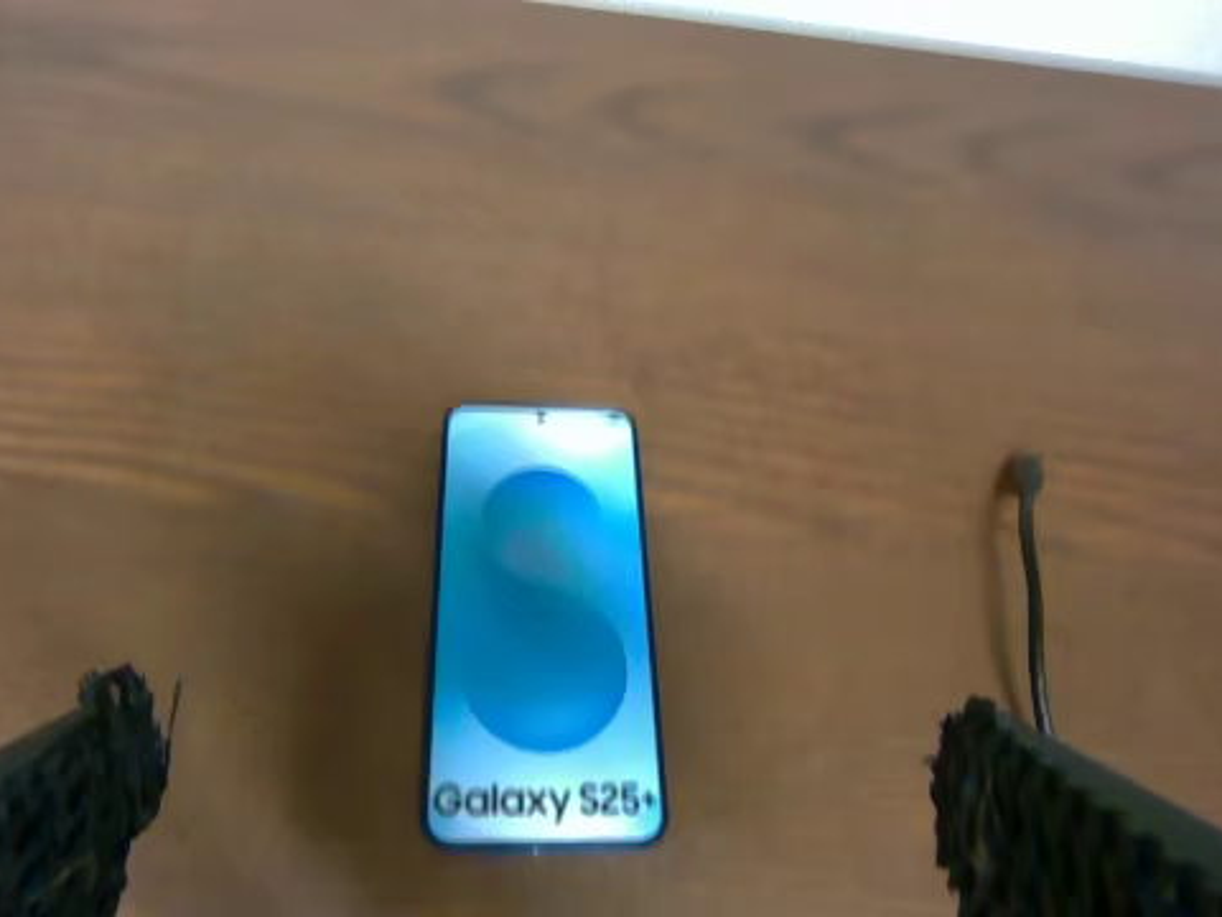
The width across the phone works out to 74 millimetres.
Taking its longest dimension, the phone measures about 154 millimetres.
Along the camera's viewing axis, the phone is 253 millimetres out.
